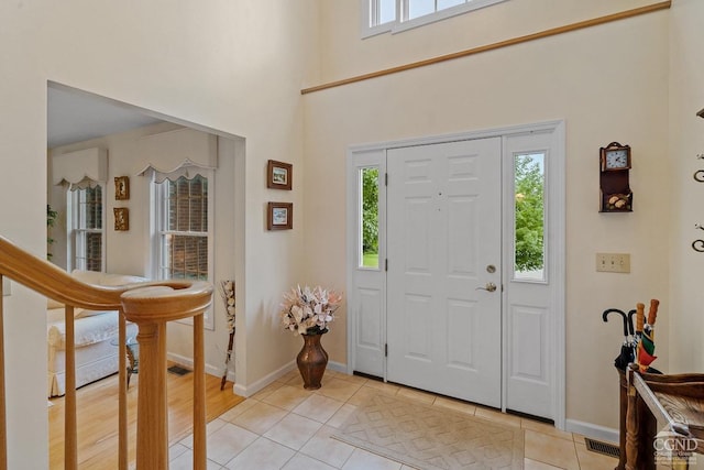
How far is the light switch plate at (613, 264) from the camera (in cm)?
213.7
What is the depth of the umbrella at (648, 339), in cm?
167.7
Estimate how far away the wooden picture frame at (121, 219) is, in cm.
382.0
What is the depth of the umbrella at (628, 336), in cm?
186.5
